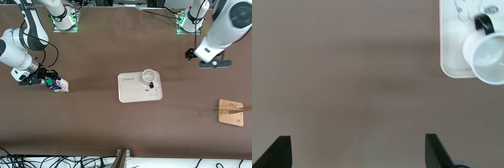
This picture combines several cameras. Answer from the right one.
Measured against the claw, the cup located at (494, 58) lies right.
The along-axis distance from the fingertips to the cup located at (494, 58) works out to 32 cm.
